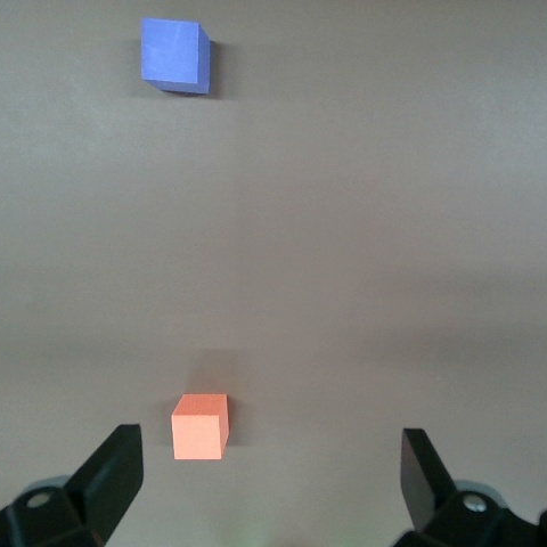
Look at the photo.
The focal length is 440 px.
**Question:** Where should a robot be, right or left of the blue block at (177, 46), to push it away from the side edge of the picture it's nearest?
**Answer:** left

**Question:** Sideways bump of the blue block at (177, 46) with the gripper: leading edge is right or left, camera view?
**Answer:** left

